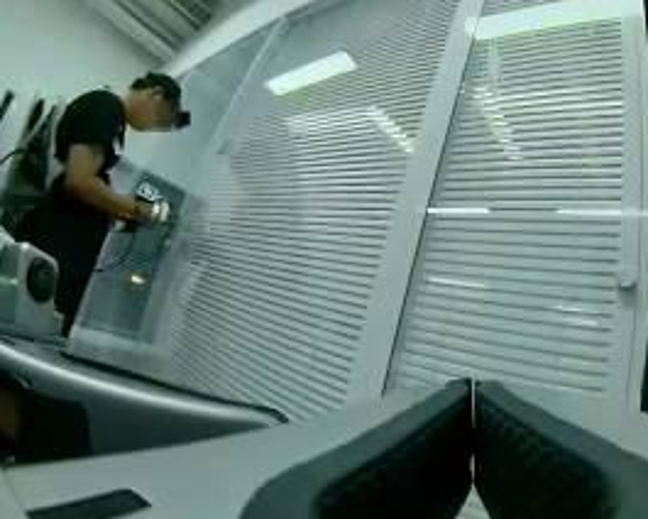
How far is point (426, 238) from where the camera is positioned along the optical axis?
2.314 ft

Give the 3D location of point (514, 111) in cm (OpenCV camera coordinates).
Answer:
(37.0, -29.8, 63.2)

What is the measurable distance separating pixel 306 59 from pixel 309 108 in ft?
1.066

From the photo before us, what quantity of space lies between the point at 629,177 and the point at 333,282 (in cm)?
63.5

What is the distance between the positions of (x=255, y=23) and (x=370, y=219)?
1.756m

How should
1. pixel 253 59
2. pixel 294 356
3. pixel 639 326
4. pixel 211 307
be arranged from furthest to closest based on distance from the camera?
pixel 253 59 → pixel 211 307 → pixel 294 356 → pixel 639 326

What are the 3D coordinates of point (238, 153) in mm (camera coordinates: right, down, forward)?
(-343, -396, 1457)

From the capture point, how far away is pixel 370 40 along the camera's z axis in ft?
3.607

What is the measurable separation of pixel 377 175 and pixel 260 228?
44.1 centimetres

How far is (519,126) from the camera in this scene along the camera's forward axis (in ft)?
2.021

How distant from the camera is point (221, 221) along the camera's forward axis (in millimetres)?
1356

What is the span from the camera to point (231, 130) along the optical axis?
160.1 centimetres

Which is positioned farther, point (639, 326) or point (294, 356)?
point (294, 356)

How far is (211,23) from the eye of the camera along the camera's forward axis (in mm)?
2916

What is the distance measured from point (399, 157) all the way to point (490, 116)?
0.759ft

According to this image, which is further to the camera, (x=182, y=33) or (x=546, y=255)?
(x=182, y=33)

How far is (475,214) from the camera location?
25.36 inches

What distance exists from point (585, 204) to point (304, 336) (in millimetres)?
649

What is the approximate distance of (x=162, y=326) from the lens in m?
1.454

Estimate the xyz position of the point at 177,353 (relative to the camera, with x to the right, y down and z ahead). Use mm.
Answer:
(-495, 313, 1303)

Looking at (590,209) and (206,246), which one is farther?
(206,246)

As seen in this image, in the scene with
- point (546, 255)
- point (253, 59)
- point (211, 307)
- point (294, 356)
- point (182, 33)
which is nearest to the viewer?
point (546, 255)

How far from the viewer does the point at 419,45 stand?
909 mm
